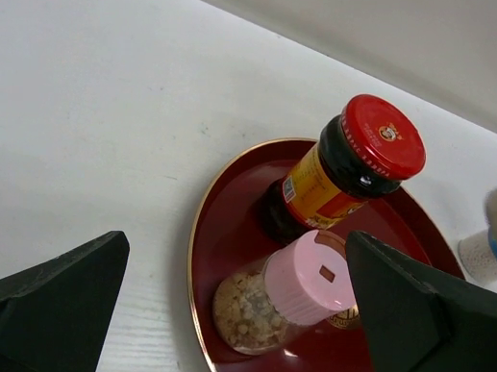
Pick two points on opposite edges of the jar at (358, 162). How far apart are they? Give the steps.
Physical size ≈ 13.8 cm
Endpoints: (282, 242), (404, 116)
Size in pixels = √((404 - 282)² + (242 - 116)²) = 175 px
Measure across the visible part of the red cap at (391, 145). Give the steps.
Physical size ≈ 6.2 cm
Endpoints: (348, 103), (417, 171)
Size in pixels = √((417 - 348)² + (171 - 103)²) = 97 px
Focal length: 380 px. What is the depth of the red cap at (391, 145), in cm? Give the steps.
Distance = focal length × physical size / size in pixels = 380 × 6.2 / 97 = 24.3 cm
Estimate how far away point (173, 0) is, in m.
0.443
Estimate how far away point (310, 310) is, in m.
0.198
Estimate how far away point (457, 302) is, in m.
0.075
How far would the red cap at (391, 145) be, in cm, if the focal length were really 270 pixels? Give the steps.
Distance = focal length × physical size / size in pixels = 270 × 6.2 / 97 = 17.3 cm
